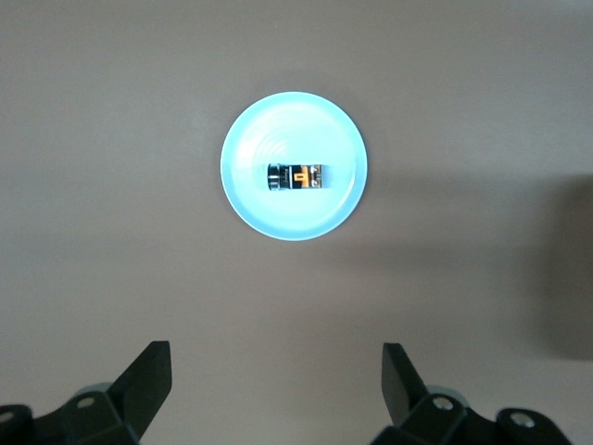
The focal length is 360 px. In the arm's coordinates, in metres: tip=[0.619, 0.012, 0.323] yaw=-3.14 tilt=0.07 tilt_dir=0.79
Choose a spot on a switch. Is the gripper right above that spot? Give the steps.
Switch: pixel (296, 177)
Spot straight below the gripper: (304, 240)
Gap right in the picture: about -0.007 m
Gap up in the picture: about 0.082 m
Picture right, in the arm's axes = (cos(yaw), sin(yaw)) = (cos(-3.14), sin(-3.14)) = (-1.000, -0.002)
Picture up, in the arm's axes = (-sin(yaw), cos(yaw)) = (0.002, -1.000)
Move = gap right * picture right + gap up * picture up = -0.007 * (-1.000, -0.002) + 0.082 * (0.002, -1.000) = (0.007, -0.082) m
Goal = tip + move = (0.619, 0.012) + (0.007, -0.082) = (0.626, -0.070) m
Distance to move = sqrt(0.007^2 + (-0.082)^2) = 0.082 m
Lined up (within 0.02 m)? 0.082 >= 0.02, so no
